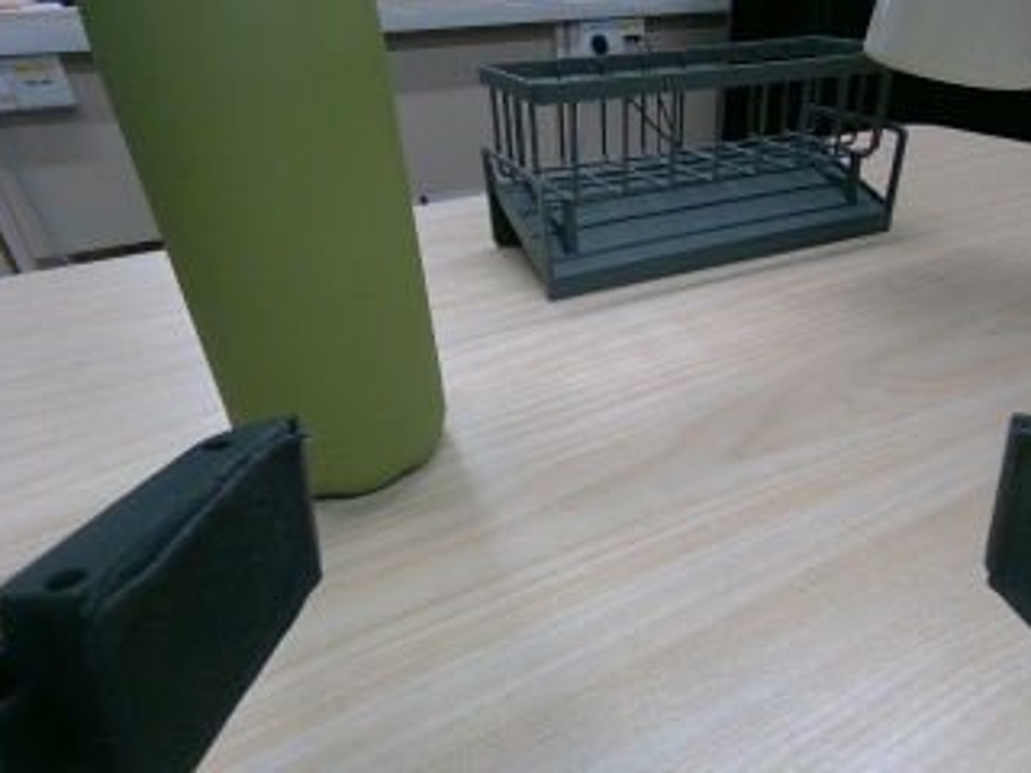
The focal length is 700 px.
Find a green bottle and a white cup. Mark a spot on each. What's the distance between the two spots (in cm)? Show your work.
Green bottle: pixel (246, 85), depth ~ 16.3 cm
White cup: pixel (977, 43), depth ~ 28.1 cm
Difference across the image ~ 24.7 cm
Depth difference = 28.1 - 16.3 = 11.8 cm
Total distance = sqrt(difference across the image**2 + depth difference**2) = sqrt(24.7**2 + 11.8**2) = 27.4 cm
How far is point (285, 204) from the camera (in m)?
0.179
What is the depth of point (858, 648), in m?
0.175
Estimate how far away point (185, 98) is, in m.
0.162
